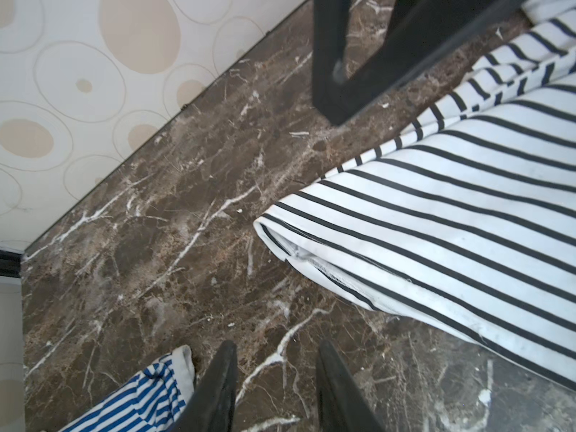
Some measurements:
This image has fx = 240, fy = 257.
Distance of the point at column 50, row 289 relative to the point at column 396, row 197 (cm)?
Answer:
Somewhere around 48.6 cm.
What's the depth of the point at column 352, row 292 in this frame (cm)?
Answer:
The depth is 21.9 cm.
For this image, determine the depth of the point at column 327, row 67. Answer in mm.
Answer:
Depth: 82 mm.
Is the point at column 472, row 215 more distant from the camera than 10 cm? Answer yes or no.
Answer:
yes
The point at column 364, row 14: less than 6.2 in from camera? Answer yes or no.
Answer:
no
